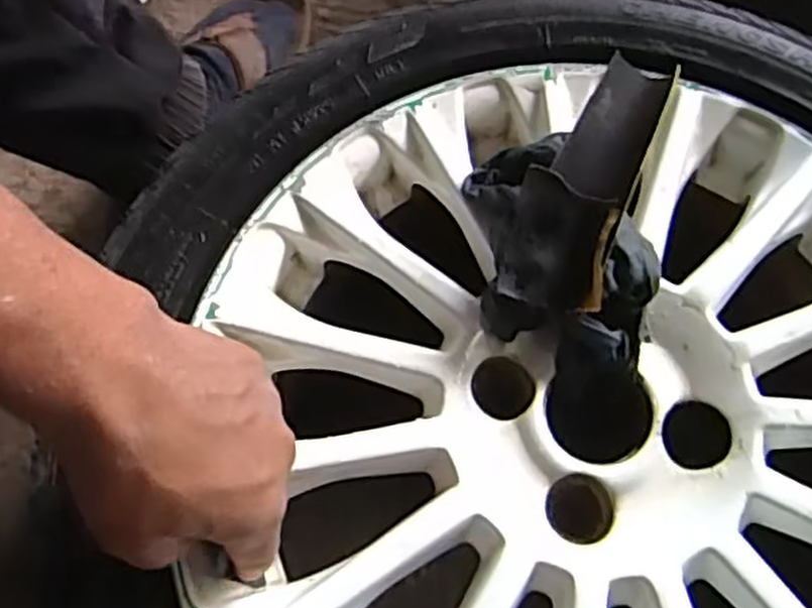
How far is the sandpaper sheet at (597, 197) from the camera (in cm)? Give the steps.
Opposite edges: (620, 53), (537, 305)
Physical size ≈ 13.7 cm
Size in pixels = √((620 − 537)² + (305 − 53)²) = 265 px
Focal length ≈ 790 px
Distance = focal length × physical size ÷ size in pixels = 790 × 13.7 ÷ 265 = 40.8 cm
